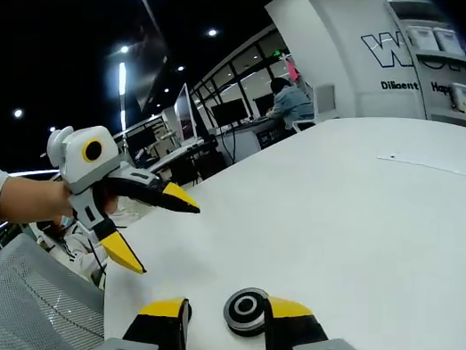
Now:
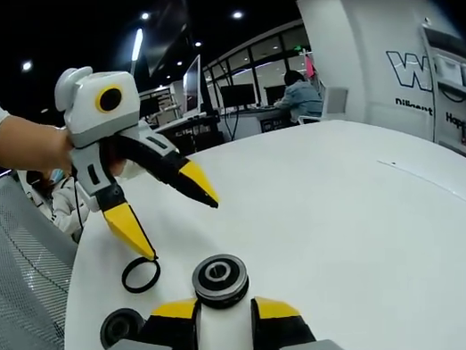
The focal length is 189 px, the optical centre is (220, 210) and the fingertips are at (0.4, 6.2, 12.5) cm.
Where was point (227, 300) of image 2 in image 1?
[257, 329]
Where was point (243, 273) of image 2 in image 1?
[265, 298]
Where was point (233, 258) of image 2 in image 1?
[256, 290]
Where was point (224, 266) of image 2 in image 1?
[250, 299]
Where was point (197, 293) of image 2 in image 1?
[229, 325]
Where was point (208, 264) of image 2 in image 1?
[236, 299]
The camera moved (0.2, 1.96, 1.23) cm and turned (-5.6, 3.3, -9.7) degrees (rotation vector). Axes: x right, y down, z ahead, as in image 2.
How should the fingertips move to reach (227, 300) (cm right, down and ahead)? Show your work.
In image 1: (257, 329)
Lens distortion: too large to triangulate
Depth by eye ≈ 12.3 cm
Right of the camera ≈ 0.5 cm
Down from the camera ≈ 6.3 cm
Offset = (right, down, depth) − fingertips = (0.5, 6.3, 12.3) − (0.4, 6.2, 12.5) = (0.1, 0.1, -0.2) cm
Would the fingertips close on that exact spot? yes
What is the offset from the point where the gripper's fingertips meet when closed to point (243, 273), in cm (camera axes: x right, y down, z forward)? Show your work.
In image 1: (265, 298)
Lens distortion: too large to triangulate
Depth by eye ≈ 13.2 cm
Right of the camera ≈ 1.7 cm
Down from the camera ≈ 4.6 cm
Offset = (right, down, depth) − fingertips = (1.7, 4.6, 13.2) − (0.4, 6.2, 12.5) = (1.3, -1.6, 0.7) cm
Would the fingertips close on that exact spot? maybe
